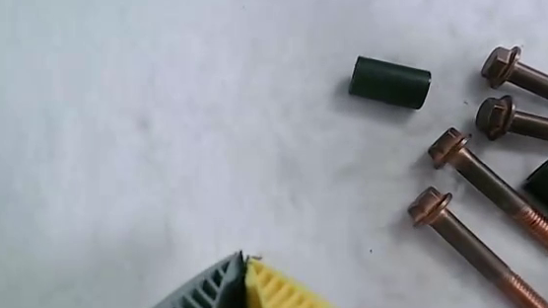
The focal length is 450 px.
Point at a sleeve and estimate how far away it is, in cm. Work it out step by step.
Location: (390, 82)
Edge pixels: (352, 75), (427, 92)
Span in the image = √((427 − 352)² + (92 − 75)²) = 77 px
True span ≈ 3.1 cm
Distance from the camera = focal length × true span ÷ span in the image = 450 × 3.1 ÷ 77 = 18.1 cm
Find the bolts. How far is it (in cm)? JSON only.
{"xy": [481, 251], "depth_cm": 16.7}
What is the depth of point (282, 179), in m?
0.184
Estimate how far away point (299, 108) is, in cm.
19.3
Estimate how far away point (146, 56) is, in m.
0.198
